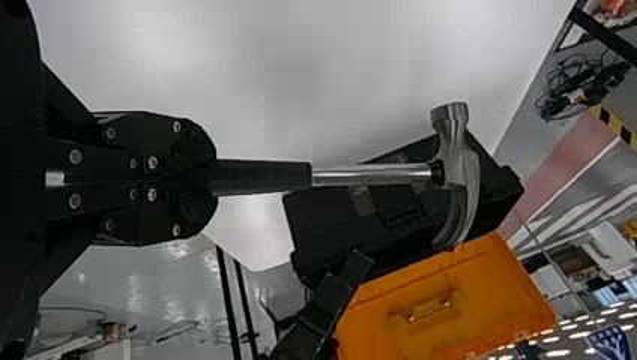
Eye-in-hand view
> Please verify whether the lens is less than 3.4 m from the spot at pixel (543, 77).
yes
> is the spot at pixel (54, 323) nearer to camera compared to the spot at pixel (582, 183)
yes
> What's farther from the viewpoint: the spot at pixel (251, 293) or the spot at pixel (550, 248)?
the spot at pixel (550, 248)
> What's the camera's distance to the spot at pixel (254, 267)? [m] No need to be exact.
about 0.8 m
